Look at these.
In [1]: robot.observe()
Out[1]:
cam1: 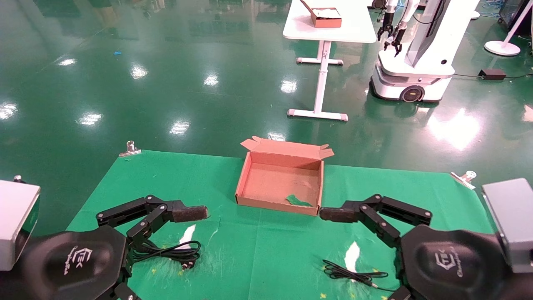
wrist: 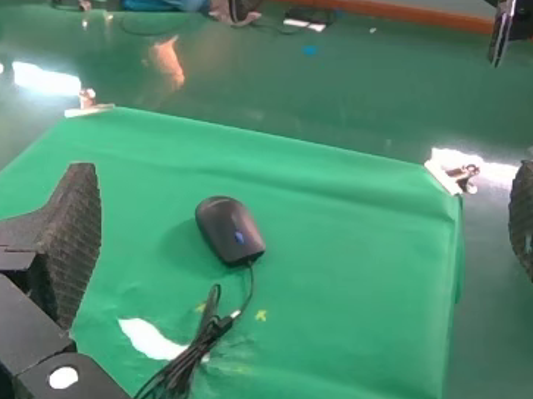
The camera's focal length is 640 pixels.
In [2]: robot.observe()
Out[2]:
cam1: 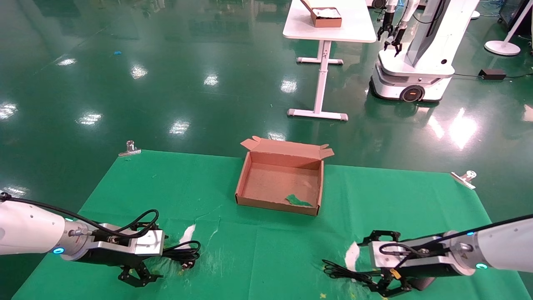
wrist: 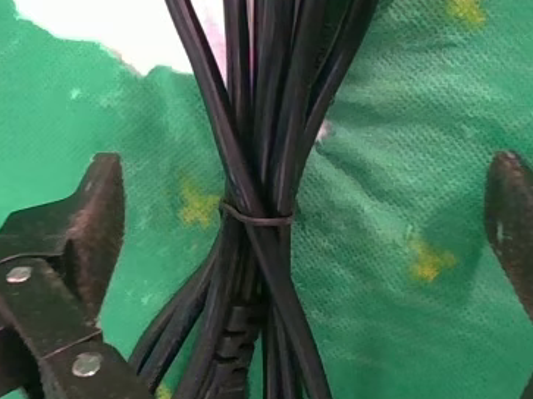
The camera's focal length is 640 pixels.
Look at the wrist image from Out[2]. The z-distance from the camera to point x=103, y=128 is 0.2 meters.
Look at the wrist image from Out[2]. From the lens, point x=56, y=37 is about 0.2 meters away.
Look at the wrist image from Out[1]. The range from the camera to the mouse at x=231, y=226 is 0.7 meters.
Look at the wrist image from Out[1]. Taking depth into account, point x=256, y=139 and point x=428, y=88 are 1.9 meters apart.
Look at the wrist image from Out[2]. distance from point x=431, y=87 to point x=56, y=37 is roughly 0.1 meters
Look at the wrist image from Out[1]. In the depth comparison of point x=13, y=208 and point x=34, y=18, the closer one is point x=13, y=208.
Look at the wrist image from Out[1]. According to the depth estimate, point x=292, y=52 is 2.9 meters from the camera.
